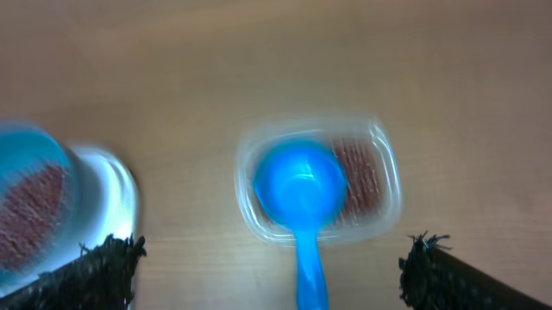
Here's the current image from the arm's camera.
Q: Is the separation between the spot at (x=46, y=167) and the camera under 20 cm?
A: no
Q: What's the length of the vector from the spot at (x=477, y=72) to the spot at (x=551, y=146)? Report lengths in cm.
A: around 12.4 cm
Q: Could you check if the spot at (x=78, y=147) is closer to the camera than 30 cm?
A: no
Q: So how far is the spot at (x=418, y=137) from the spot at (x=527, y=283)? Report lengths in cm.
A: around 19.1 cm
Q: Estimate the distance between the camera and the spot at (x=551, y=146). Report lengths in cm.
A: around 33.6 cm
Q: Tell me the distance between the camera and the spot at (x=477, y=72). Report lengths in cm.
A: around 37.1 cm
